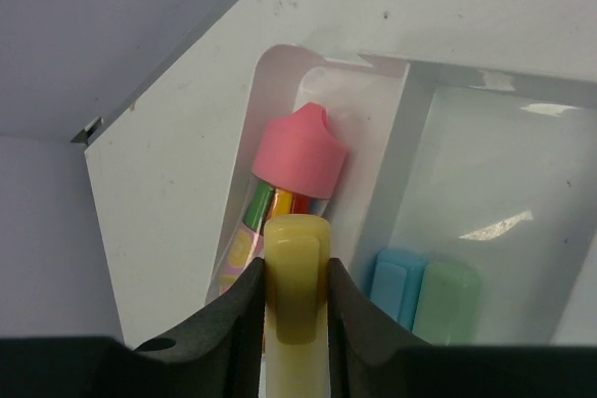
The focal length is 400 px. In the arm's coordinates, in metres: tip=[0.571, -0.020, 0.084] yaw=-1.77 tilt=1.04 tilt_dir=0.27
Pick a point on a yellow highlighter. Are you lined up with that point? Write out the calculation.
Yellow highlighter: at (293, 380)
Spot straight below the gripper: (366, 273)
Offset right in the image: about 0.000 m
Offset up in the image: about -0.035 m
Image right, in the arm's axes = (cos(yaw), sin(yaw)) = (cos(-1.77), sin(-1.77)) = (-0.198, -0.980)
Image up, in the arm's axes = (-sin(yaw), cos(yaw)) = (0.980, -0.198)
Move = offset right * image right + offset up * image up = 0.000 * (-0.198, -0.980) + (-0.035) * (0.980, -0.198) = (-0.034, 0.007) m
New position = tip + move = (0.571, -0.020) + (-0.034, 0.007) = (0.537, -0.013) m
Distance to move = sqrt((-0.034)^2 + 0.007^2) = 0.035 m
Lined up (within 0.02 m)? 0.035 >= 0.02, so no
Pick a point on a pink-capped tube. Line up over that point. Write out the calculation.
Pink-capped tube: at (299, 165)
Spot straight below the gripper: (366, 273)
Offset right in the image: about -0.019 m
Offset up in the image: about 0.050 m
Image right, in the arm's axes = (cos(yaw), sin(yaw)) = (cos(-1.77), sin(-1.77)) = (-0.198, -0.980)
Image up, in the arm's axes = (-sin(yaw), cos(yaw)) = (0.980, -0.198)
Move = offset right * image right + offset up * image up = -0.019 * (-0.198, -0.980) + 0.050 * (0.980, -0.198) = (0.053, 0.009) m
New position = tip + move = (0.571, -0.020) + (0.053, 0.009) = (0.624, -0.011) m
Distance to move = sqrt(0.053^2 + 0.009^2) = 0.054 m
Lined up to begin with (within 0.02 m)? 0.054 >= 0.02, so no
